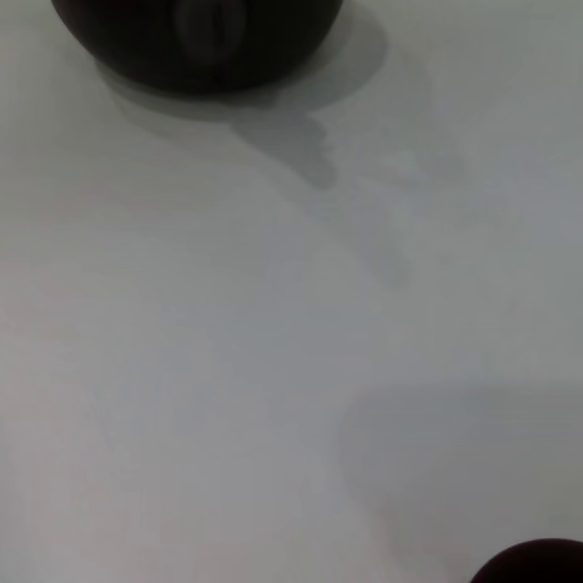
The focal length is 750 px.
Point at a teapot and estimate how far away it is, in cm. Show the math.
Pixel: (184, 39)
Opposite edges: (78, 39), (323, 39)
Size in the image = 323 - 78 = 245 px
Physical size ≈ 10.4 cm
Depth = focal length * physical size / size in the image = 750 * 10.4 / 245 = 31.8 cm
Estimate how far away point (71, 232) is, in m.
0.288
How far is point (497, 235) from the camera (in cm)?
29.2
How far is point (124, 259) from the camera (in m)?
0.279
